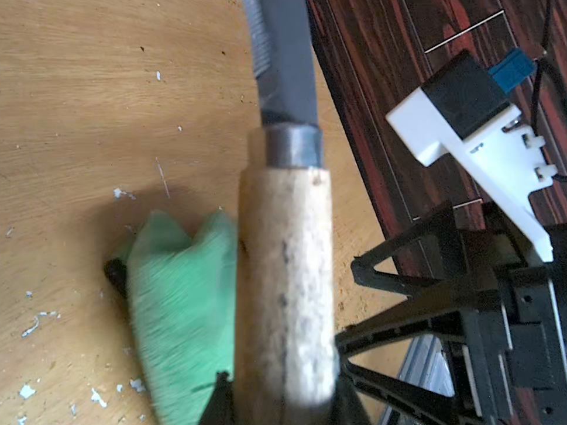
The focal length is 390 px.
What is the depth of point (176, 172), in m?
0.32
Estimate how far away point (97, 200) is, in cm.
25.4
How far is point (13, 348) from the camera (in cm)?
19.4
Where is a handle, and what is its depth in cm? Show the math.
Location: (284, 382)
Endpoints: (236, 324), (334, 328)
Size in the image = √((334 − 236)² + (328 − 324)²) = 98 px
Actual size ≈ 1.9 cm
Distance from the camera = focal length × actual size / size in the image = 390 × 1.9 / 98 = 7.6 cm
